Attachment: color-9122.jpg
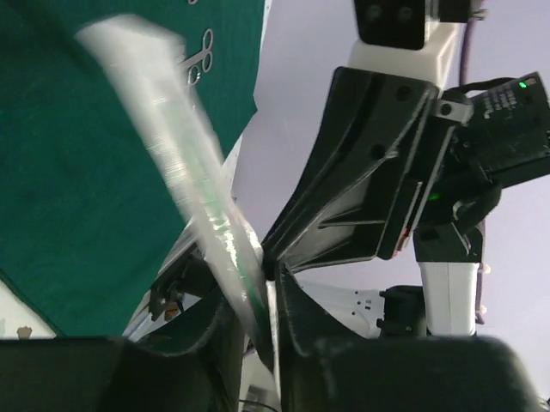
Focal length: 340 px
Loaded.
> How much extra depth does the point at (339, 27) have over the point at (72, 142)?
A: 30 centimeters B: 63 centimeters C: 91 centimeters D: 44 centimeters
D
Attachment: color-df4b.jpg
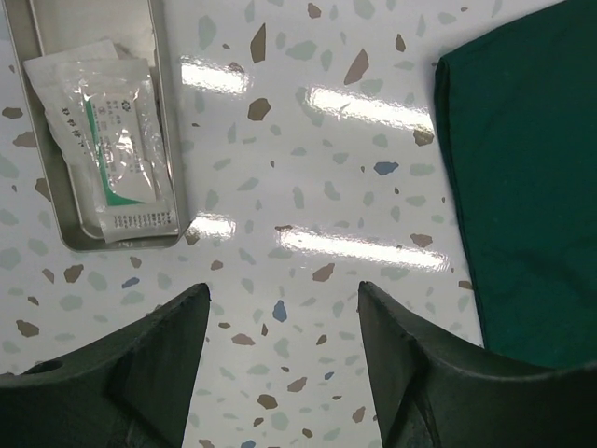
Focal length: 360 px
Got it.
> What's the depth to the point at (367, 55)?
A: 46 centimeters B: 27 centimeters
B
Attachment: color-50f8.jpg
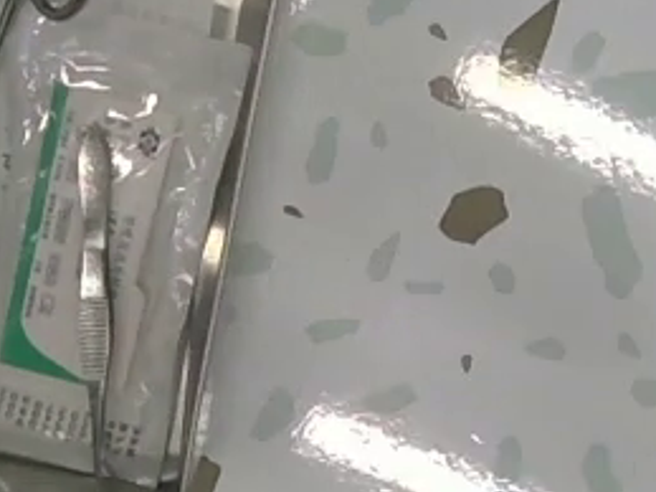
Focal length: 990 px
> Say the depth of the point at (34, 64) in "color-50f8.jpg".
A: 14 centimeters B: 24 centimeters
B
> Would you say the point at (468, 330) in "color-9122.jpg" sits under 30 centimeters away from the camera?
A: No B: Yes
A
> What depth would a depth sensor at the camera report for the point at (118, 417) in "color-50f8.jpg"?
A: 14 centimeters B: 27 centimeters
B
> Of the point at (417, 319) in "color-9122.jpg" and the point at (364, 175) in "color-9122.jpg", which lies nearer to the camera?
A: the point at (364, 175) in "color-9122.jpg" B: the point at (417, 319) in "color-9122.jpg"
A
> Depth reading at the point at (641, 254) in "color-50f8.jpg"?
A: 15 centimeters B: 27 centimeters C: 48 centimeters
B
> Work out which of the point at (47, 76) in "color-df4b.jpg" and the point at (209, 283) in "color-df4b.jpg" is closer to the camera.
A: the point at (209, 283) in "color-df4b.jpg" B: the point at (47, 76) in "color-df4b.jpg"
B
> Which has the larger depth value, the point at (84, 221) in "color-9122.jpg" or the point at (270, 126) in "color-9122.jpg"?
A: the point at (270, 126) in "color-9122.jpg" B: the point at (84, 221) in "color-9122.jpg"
A
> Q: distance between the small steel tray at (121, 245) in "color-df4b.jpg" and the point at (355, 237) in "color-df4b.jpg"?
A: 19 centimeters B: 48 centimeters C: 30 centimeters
A
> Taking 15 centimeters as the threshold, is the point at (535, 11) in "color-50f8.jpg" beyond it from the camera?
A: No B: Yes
B
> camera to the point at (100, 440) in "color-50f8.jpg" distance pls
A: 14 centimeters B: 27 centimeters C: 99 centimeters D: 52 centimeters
B
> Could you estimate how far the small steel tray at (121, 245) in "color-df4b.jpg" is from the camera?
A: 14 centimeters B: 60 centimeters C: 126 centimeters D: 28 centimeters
D
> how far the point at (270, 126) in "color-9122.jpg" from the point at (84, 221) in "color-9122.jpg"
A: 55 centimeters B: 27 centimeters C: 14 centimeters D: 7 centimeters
A
